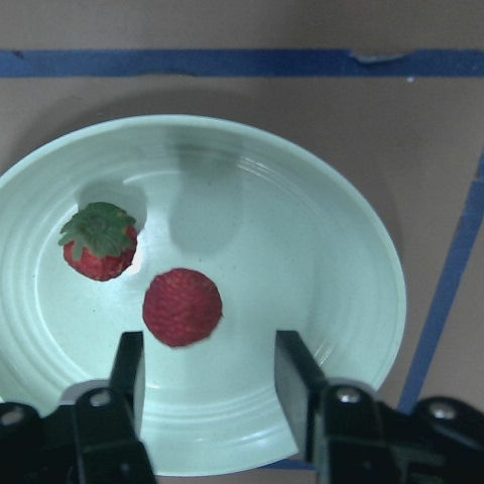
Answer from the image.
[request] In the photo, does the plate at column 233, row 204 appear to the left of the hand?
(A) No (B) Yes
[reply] (A)
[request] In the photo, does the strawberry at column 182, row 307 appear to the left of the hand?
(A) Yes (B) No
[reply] (A)
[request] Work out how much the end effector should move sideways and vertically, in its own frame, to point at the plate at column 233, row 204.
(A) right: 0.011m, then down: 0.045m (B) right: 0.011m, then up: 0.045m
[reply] (B)
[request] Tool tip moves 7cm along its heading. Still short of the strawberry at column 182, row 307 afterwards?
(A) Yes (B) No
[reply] (B)
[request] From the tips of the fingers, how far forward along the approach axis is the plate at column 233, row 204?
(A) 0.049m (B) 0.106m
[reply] (A)
